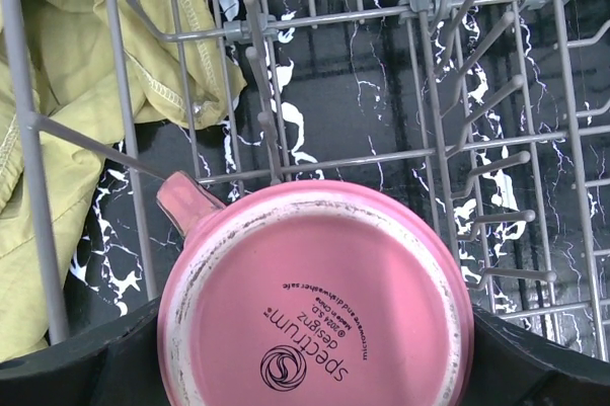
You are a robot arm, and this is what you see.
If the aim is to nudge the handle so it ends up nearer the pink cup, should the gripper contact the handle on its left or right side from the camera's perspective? left
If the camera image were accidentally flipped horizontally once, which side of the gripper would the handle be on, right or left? right
